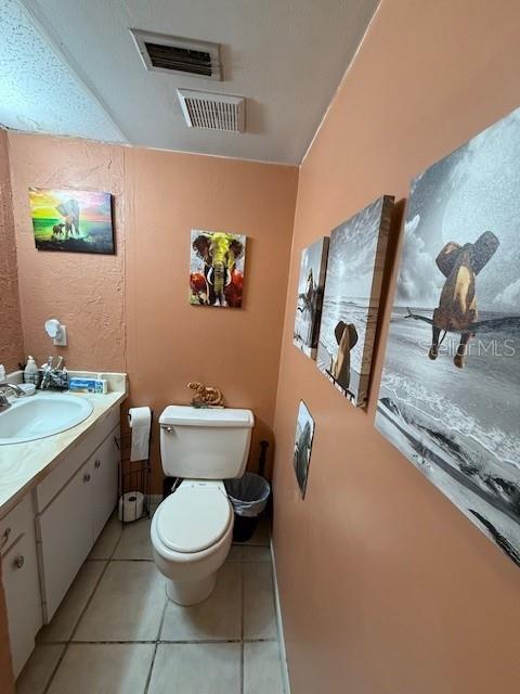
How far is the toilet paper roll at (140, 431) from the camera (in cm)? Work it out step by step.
Edge pixels: (140, 406), (140, 461)
True size ≈ 32.8 cm
Size in the image = 461 - 406 = 55 px
Focal length ≈ 280 px
Depth = focal length * true size / size in the image = 280 * 32.8 / 55 = 167.0 cm
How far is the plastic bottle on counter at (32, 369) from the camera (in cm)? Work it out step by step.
Edge pixels: (31, 355), (31, 384)
True size ≈ 16.3 cm
Size in the image = 384 - 355 = 29 px
Depth = focal length * true size / size in the image = 280 * 16.3 / 29 = 157.4 cm
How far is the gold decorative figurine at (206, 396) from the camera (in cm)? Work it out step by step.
Edge pixels: (191, 399), (224, 399)
True size ≈ 21.3 cm
Size in the image = 224 - 191 = 33 px
Depth = focal length * true size / size in the image = 280 * 21.3 / 33 = 180.7 cm
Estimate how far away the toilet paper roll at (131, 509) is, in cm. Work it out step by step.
Edge pixels: (131, 491), (131, 522)
True size ≈ 20.0 cm
Size in the image = 522 - 491 = 31 px
Depth = focal length * true size / size in the image = 280 * 20.0 / 31 = 180.6 cm
